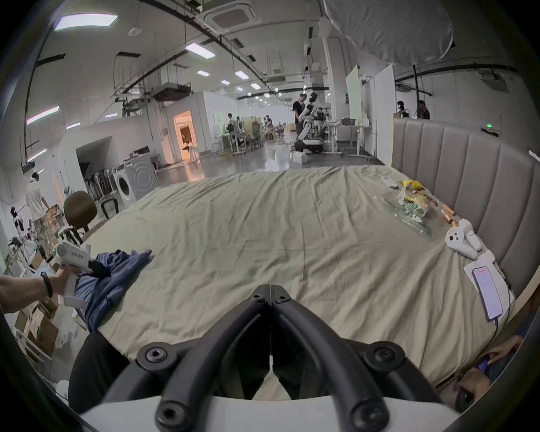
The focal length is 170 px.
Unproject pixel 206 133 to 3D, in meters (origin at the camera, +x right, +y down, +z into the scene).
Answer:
(-2.365, -3.075, 5.392)

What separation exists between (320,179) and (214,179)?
26.70 inches

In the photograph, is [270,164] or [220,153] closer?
[270,164]

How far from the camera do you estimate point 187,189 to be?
0.97 metres

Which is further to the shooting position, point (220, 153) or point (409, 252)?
point (220, 153)

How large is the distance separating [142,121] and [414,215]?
7815 millimetres

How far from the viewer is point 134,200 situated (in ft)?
6.70

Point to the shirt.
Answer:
(117, 286)

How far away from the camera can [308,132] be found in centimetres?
345.5

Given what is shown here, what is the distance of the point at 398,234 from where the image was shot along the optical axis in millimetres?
384

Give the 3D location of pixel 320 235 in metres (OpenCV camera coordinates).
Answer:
(0.138, 0.055, 0.442)

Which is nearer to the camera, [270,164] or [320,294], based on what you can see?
[320,294]

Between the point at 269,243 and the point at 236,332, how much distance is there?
1.259 ft

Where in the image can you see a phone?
[488, 289]

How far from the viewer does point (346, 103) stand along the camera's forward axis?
385.1cm

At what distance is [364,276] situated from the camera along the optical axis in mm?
302

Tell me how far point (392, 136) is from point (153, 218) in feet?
4.84

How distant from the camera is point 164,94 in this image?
3.99 metres

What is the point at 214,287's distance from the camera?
33.4 centimetres
